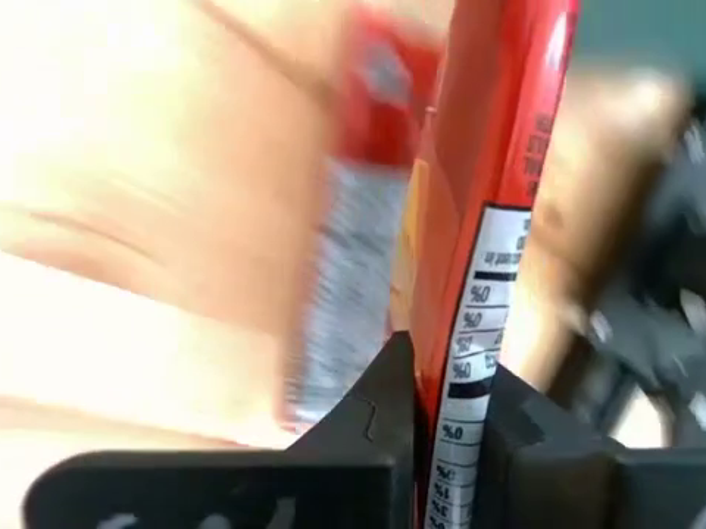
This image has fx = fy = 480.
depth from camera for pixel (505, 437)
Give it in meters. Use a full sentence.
Seen from the camera, pixel (505, 437) lies at a depth of 0.062 meters.
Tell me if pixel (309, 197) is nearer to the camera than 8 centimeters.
No
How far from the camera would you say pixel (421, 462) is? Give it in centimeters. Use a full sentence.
The estimated depth of pixel (421, 462) from the camera is 7.2 centimeters.
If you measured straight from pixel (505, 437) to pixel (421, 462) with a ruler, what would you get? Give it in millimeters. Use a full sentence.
Going straight from pixel (505, 437) to pixel (421, 462) covers 16 millimeters.
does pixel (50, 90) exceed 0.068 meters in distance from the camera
Yes
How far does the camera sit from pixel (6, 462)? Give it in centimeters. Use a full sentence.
Pixel (6, 462) appears at a camera distance of 16.8 centimeters.
